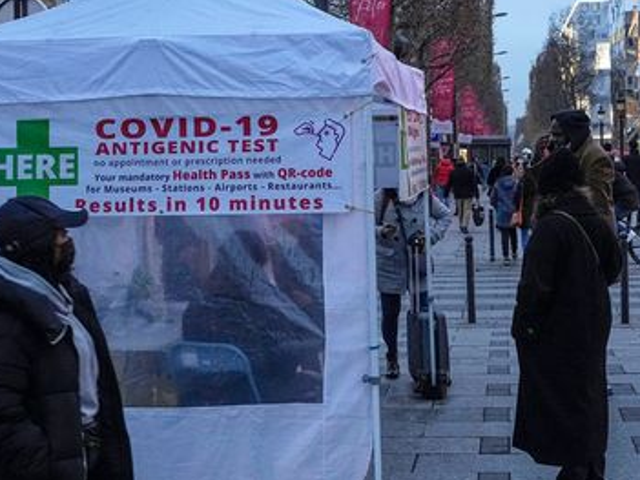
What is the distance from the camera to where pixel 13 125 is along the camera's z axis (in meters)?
6.02

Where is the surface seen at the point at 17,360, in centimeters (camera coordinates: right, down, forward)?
(-91, 36, 382)

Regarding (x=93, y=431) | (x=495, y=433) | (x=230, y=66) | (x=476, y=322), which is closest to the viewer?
(x=93, y=431)

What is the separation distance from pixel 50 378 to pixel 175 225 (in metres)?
2.21

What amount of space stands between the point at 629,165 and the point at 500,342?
1732cm

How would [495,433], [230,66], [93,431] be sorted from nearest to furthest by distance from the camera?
[93,431]
[230,66]
[495,433]

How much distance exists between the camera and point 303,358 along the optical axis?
6047 millimetres

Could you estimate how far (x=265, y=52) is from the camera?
19.1 ft

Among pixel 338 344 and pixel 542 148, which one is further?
pixel 542 148

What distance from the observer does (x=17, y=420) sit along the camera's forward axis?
3.82 metres

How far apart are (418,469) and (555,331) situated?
1476 mm

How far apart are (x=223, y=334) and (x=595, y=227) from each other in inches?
76.3

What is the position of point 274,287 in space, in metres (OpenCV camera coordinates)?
(-0.22, 0.23, 6.02)

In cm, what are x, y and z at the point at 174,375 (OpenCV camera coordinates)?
(-70, 65, 608)

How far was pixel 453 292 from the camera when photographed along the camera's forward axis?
16.6 meters

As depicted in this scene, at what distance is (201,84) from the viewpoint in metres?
5.86

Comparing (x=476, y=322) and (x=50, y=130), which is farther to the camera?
(x=476, y=322)

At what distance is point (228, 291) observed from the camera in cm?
603

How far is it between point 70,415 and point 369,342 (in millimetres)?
2275

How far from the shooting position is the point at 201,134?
5.95 meters

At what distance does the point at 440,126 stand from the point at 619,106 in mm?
32723

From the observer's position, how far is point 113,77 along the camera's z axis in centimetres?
590

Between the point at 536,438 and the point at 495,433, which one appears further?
the point at 495,433
